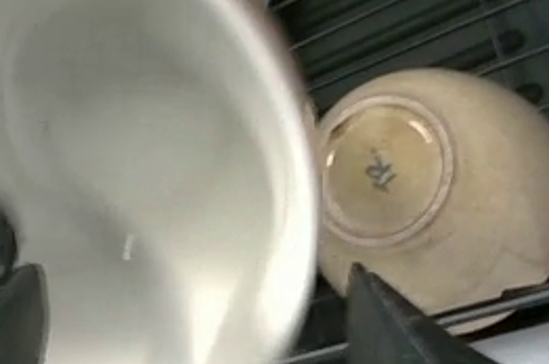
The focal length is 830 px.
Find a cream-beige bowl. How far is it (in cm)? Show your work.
Position in the image: (449, 195)
Endpoints: (447, 72), (447, 308)
Span in the image = 308 - 72 = 236 px
Physical span ~ 9.2 cm
Depth = focal length * physical span / span in the image = 830 * 9.2 / 236 = 32.4 cm
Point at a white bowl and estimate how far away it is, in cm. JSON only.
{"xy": [53, 44], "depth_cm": 16.6}
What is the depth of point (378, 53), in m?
0.435
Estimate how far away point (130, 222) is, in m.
0.184
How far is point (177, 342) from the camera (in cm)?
17.4
